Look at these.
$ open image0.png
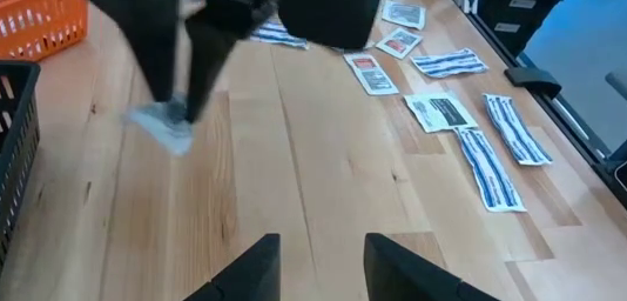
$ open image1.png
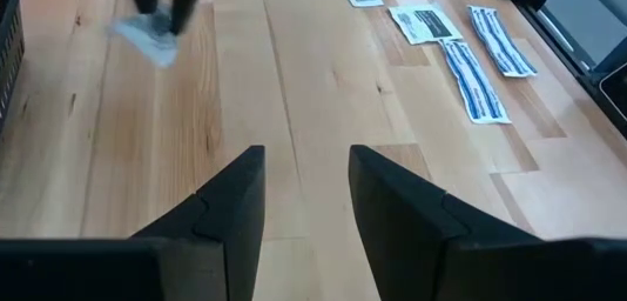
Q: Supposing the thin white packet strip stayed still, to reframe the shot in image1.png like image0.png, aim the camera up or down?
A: Up
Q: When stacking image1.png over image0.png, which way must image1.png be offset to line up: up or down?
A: Down
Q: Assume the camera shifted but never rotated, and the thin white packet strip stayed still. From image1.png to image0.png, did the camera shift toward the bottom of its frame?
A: No
